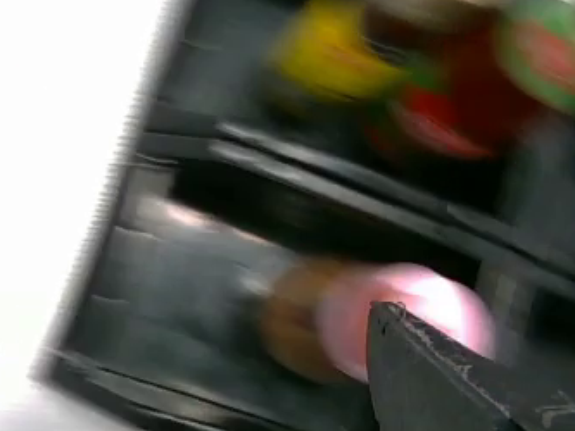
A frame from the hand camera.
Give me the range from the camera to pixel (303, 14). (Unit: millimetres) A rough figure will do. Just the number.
376
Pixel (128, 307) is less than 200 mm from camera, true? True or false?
False.
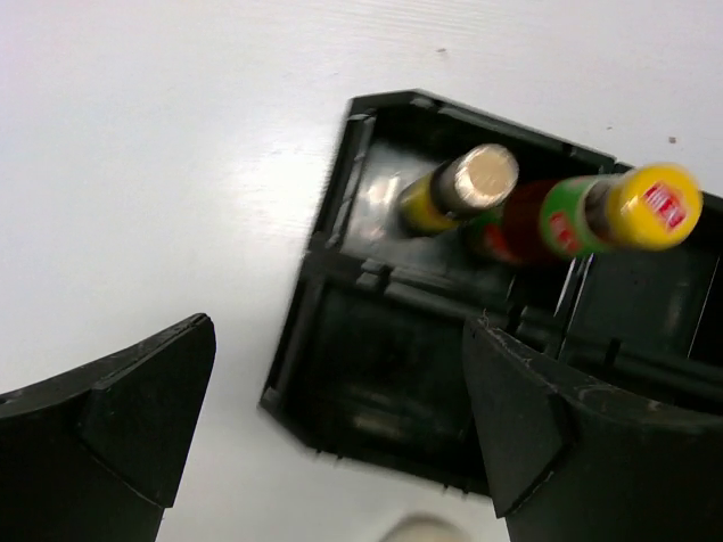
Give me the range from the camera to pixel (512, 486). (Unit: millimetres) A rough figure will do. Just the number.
101
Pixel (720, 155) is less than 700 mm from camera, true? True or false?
True.
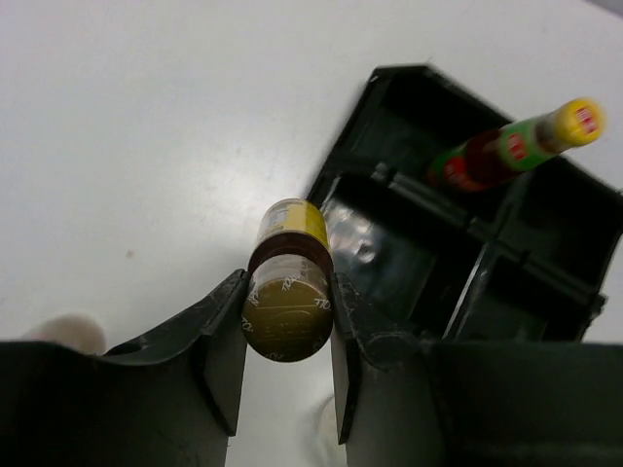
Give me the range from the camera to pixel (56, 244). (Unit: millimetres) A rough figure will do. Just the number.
369
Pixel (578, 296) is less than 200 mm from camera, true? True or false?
False.
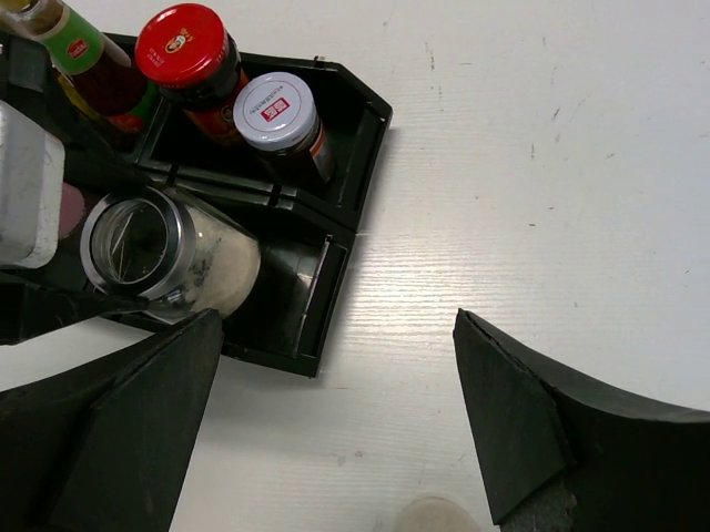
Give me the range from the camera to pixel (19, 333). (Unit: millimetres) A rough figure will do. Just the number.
159
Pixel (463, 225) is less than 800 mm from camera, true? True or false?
True.
